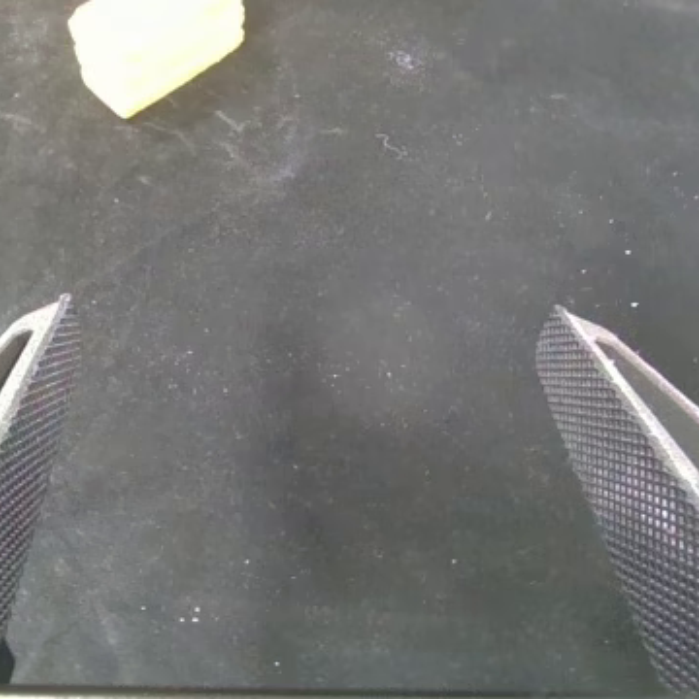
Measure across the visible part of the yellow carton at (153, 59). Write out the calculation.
True size ~ 5.6 cm
Edges: (76, 59), (222, 59)
Size in the image = 222 - 76 = 146 px
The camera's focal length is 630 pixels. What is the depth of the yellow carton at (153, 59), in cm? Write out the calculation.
Distance from the camera = focal length * true size / size in the image = 630 * 5.6 / 146 = 24.2 cm
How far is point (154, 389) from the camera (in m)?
0.200
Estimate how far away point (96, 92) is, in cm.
24.1
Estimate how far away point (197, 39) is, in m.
0.235
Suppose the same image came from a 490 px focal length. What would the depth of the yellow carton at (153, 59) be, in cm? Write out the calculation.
Distance from the camera = focal length * true size / size in the image = 490 * 5.6 / 146 = 18.8 cm
